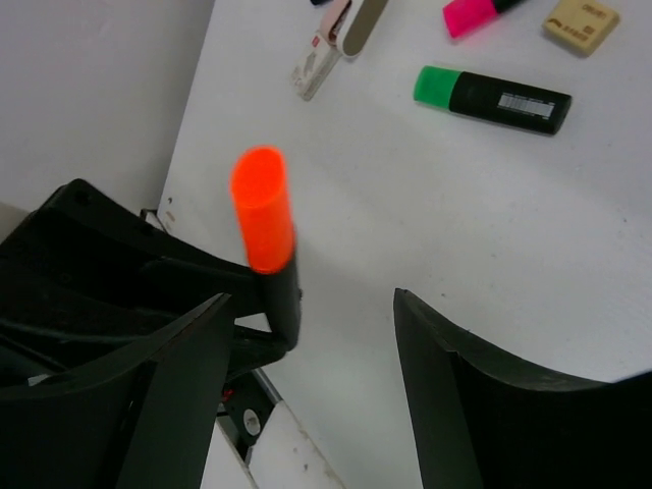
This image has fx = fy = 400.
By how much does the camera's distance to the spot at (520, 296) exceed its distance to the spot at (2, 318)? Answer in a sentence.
The spot at (520, 296) is more remote from the camera than the spot at (2, 318) by 11.4 centimetres.
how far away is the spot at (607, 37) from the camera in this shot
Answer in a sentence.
The depth of the spot at (607, 37) is 22.6 centimetres.
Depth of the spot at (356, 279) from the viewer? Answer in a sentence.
The spot at (356, 279) sits 36.3 centimetres from the camera.
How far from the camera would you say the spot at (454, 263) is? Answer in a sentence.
The z-distance from the camera to the spot at (454, 263) is 29.6 centimetres.
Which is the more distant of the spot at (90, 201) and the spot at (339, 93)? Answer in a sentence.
Checking the spot at (90, 201) against the spot at (339, 93), the farther from the camera turns out to be the spot at (339, 93).
